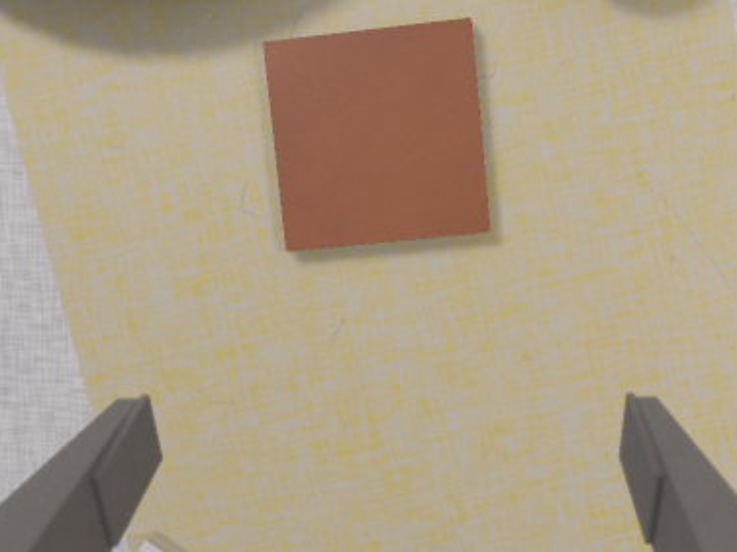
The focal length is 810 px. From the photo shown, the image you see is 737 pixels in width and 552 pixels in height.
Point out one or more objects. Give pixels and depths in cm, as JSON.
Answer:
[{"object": "tile", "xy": [377, 136], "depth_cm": 30.0}]

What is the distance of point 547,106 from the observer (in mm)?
294

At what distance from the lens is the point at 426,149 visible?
29.7 centimetres

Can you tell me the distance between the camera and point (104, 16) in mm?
324

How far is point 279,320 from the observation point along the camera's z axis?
1.030ft

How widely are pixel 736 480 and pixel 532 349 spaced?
91 mm

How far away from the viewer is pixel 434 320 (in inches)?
11.92

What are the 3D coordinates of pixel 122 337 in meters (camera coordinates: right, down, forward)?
(-0.094, 0.025, 0.325)

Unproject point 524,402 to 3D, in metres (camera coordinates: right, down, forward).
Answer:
(0.059, 0.048, 0.297)

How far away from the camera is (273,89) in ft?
1.008

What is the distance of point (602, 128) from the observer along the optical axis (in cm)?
29.1

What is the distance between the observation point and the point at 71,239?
12.93 inches
